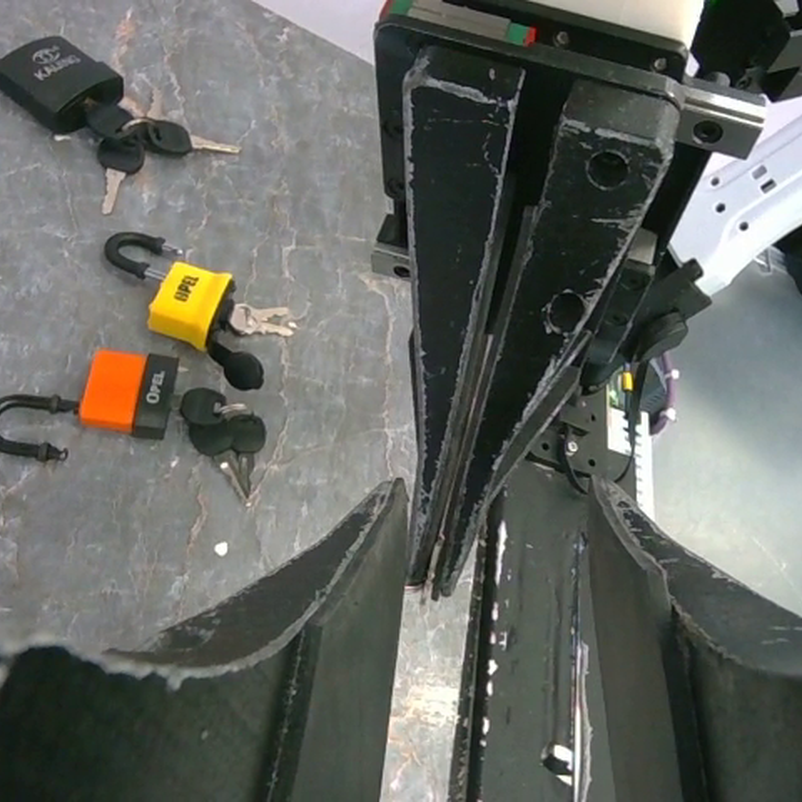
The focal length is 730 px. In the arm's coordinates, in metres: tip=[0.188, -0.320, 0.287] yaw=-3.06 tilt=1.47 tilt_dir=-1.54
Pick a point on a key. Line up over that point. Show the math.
Key: pixel (119, 151)
Where the gripper would land: (437, 547)
Gap right in the picture ≈ -0.148 m
Gap up in the picture ≈ 0.328 m
Picture right, in the arm's axes = (cos(yaw), sin(yaw)) = (cos(-3.06), sin(-3.06)) = (-0.997, -0.082)
Picture up, in the arm's axes = (-sin(yaw), cos(yaw)) = (0.082, -0.997)
Move = gap right × picture right + gap up × picture up = -0.148 × (-0.997, -0.082) + 0.328 × (0.082, -0.997) = (0.174, -0.315) m
Target = tip + move = (0.188, -0.320) + (0.174, -0.315) = (0.362, -0.635) m
Distance to move = √(0.174² + (-0.315)²) = 0.360 m
Lined up before moving (within 0.02 m)? 0.360 ≥ 0.02, so no
